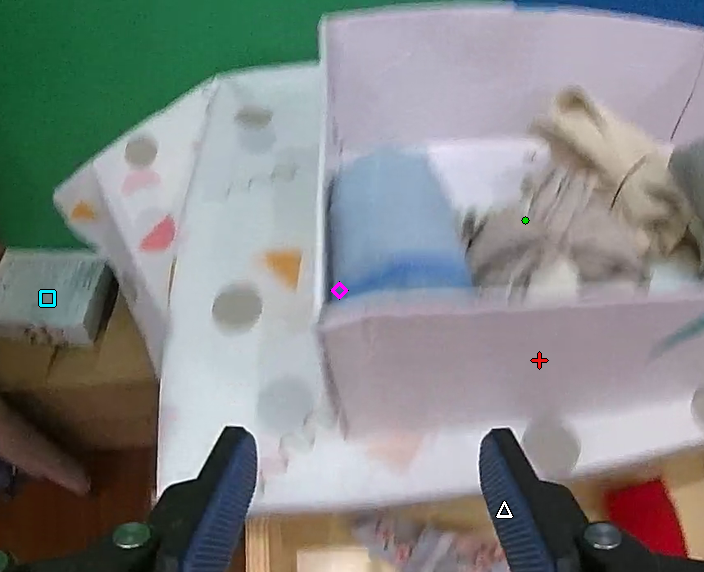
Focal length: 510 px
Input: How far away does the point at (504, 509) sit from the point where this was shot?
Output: approximately 95 mm
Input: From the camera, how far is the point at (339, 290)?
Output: approximately 183 mm
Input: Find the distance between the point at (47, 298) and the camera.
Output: approximately 584 mm
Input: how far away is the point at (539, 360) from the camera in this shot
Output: approximately 192 mm
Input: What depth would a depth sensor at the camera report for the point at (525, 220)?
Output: approximately 211 mm
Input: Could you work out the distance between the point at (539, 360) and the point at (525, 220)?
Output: approximately 62 mm
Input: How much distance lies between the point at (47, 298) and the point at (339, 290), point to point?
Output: approximately 566 mm
